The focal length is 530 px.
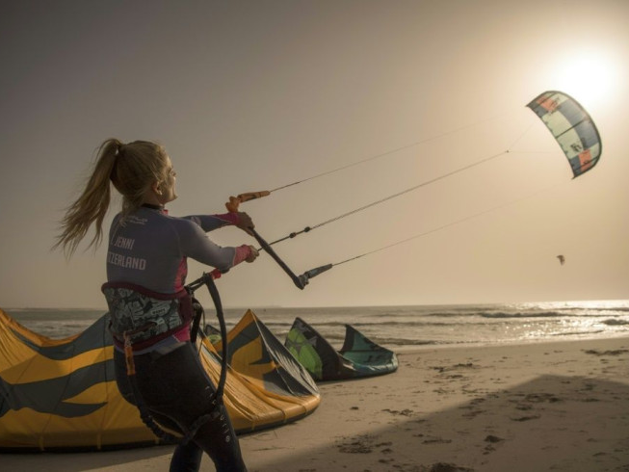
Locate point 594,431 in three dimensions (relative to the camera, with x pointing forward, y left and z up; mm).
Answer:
(4695, -2457, -1711)

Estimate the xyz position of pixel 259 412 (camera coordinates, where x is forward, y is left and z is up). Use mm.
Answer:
(5341, 550, -1769)

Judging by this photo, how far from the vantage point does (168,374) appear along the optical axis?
81.9 inches

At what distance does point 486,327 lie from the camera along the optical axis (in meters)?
28.4

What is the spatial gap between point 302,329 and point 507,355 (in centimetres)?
495

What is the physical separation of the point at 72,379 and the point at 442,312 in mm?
46270

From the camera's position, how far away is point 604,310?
46.3 meters

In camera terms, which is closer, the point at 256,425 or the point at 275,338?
the point at 256,425

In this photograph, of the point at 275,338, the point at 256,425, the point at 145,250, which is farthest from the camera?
the point at 275,338

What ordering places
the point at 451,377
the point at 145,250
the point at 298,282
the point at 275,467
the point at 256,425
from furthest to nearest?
the point at 451,377 > the point at 256,425 > the point at 275,467 > the point at 298,282 > the point at 145,250

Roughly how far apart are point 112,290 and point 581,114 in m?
10.4

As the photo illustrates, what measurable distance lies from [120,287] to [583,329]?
25798 millimetres

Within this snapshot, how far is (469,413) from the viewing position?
5793 mm

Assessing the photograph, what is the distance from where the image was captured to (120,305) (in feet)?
6.97

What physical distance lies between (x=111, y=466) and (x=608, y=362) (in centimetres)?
858

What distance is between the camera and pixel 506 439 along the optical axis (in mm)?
4629

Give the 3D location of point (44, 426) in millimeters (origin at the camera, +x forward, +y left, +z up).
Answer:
(4645, 2352, -1659)

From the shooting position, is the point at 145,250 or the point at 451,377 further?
the point at 451,377

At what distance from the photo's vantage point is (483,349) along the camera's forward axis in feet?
47.8

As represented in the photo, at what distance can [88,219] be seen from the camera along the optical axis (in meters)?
2.27

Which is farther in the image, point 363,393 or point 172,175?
point 363,393

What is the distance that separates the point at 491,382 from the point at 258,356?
141 inches

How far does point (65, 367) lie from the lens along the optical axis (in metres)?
5.13
